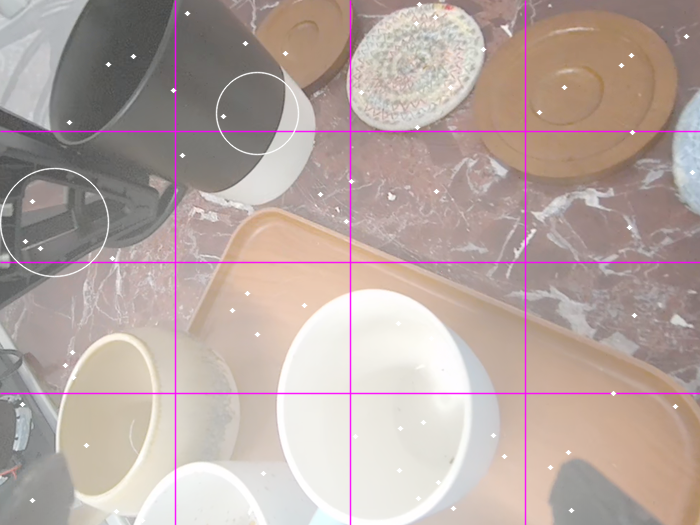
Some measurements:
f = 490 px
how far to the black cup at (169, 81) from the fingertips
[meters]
about 0.137 meters
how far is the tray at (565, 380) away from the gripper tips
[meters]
about 0.209 meters
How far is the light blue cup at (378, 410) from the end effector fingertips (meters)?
about 0.190 meters
